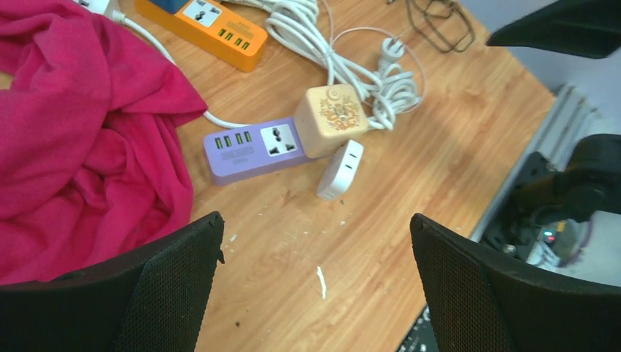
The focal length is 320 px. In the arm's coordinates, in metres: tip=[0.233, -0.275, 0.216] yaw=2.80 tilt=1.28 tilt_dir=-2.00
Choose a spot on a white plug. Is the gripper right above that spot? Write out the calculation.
White plug: pixel (337, 179)
Going straight down, the gripper lands at: (262, 268)
Offset right in the image: about 0.055 m
Offset up in the image: about 0.076 m
Image right, in the arm's axes = (cos(yaw), sin(yaw)) = (cos(2.80), sin(2.80)) = (-0.942, 0.335)
Image up, in the arm's axes = (-sin(yaw), cos(yaw)) = (-0.335, -0.942)
Move = offset right * image right + offset up * image up = 0.055 * (-0.942, 0.335) + 0.076 * (-0.335, -0.942) = (-0.077, -0.053) m
New position = tip + move = (0.233, -0.275) + (-0.077, -0.053) = (0.156, -0.328) m
Length of the move = sqrt((-0.077)^2 + (-0.053)^2) = 0.093 m
Lined up (within 0.02 m)? 0.093 >= 0.02, so no
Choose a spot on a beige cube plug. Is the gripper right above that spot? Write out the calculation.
Beige cube plug: pixel (330, 121)
Going straight down, the gripper lands at: (262, 268)
Offset right in the image: about 0.043 m
Offset up in the image: about 0.130 m
Image right, in the arm's axes = (cos(yaw), sin(yaw)) = (cos(2.80), sin(2.80)) = (-0.942, 0.335)
Image up, in the arm's axes = (-sin(yaw), cos(yaw)) = (-0.335, -0.942)
Move = offset right * image right + offset up * image up = 0.043 * (-0.942, 0.335) + 0.130 * (-0.335, -0.942) = (-0.084, -0.108) m
New position = tip + move = (0.233, -0.275) + (-0.084, -0.108) = (0.149, -0.383) m
Length of the move = sqrt((-0.084)^2 + (-0.108)^2) = 0.137 m
Lined up (within 0.02 m)? 0.137 >= 0.02, so no
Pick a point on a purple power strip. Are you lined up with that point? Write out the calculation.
Purple power strip: pixel (251, 150)
Going straight down, the gripper lands at: (262, 268)
Offset right in the image: about -0.025 m
Offset up in the image: about 0.116 m
Image right, in the arm's axes = (cos(yaw), sin(yaw)) = (cos(2.80), sin(2.80)) = (-0.942, 0.335)
Image up, in the arm's axes = (-sin(yaw), cos(yaw)) = (-0.335, -0.942)
Move = offset right * image right + offset up * image up = -0.025 * (-0.942, 0.335) + 0.116 * (-0.335, -0.942) = (-0.015, -0.118) m
New position = tip + move = (0.233, -0.275) + (-0.015, -0.118) = (0.218, -0.393) m
Length of the move = sqrt((-0.015)^2 + (-0.118)^2) = 0.119 m
Lined up (within 0.02 m)? 0.119 >= 0.02, so no
